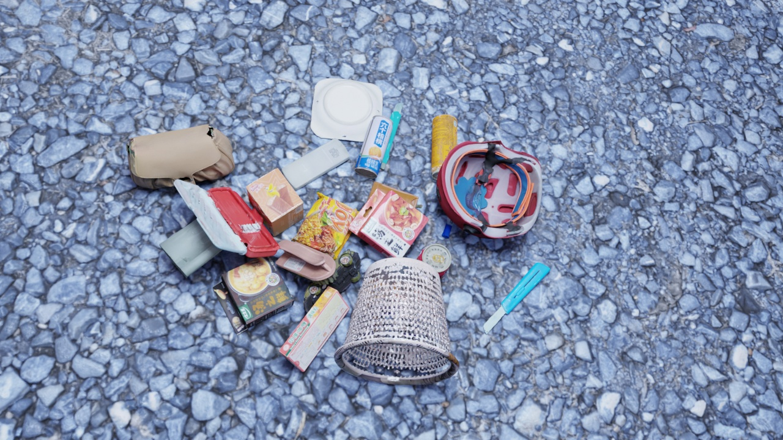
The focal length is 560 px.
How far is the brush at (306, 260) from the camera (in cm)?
109.3
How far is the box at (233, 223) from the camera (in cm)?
108.9
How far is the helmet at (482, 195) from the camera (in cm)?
119.5
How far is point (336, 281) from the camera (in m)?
1.110
